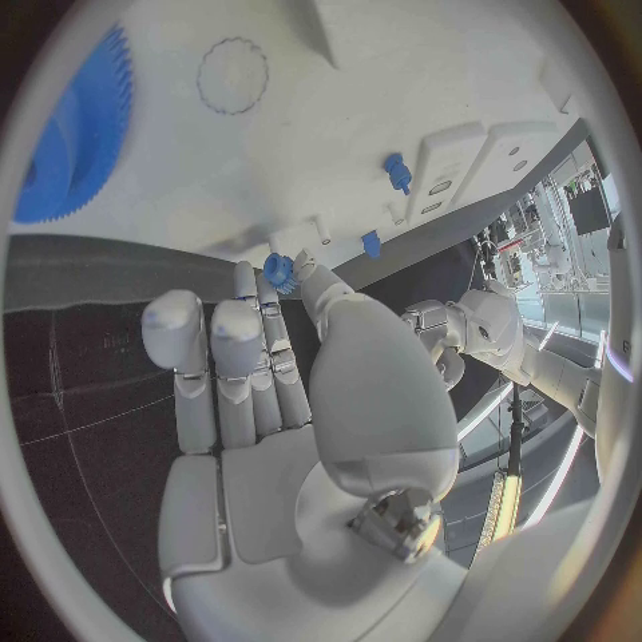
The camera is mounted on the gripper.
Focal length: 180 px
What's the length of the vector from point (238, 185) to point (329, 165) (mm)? 54
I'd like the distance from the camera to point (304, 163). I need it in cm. 8.7
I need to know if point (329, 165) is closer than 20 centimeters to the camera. Yes
